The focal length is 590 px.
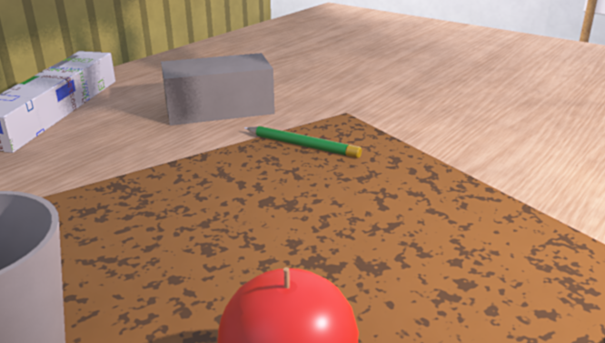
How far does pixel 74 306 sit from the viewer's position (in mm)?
359

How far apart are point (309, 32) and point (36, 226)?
673mm

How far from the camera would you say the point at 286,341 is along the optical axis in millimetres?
257

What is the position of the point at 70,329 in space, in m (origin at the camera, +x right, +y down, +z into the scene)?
(-0.134, 0.091, 0.341)

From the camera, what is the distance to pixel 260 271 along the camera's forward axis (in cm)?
38.7

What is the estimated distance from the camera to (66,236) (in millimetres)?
426

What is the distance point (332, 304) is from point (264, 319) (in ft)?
0.106

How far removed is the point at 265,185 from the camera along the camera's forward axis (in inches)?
19.28

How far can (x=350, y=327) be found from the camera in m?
0.275

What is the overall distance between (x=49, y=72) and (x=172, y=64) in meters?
0.139

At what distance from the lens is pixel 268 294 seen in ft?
0.892

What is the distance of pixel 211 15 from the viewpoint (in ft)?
3.576

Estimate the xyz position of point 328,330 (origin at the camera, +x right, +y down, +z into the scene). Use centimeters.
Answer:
(1.2, 7.1, 26.3)

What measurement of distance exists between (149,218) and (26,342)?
17.6cm

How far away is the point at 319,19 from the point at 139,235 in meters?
0.653

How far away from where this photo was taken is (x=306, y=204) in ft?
1.516

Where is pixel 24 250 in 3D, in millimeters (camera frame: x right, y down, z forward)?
(-148, 42, 317)
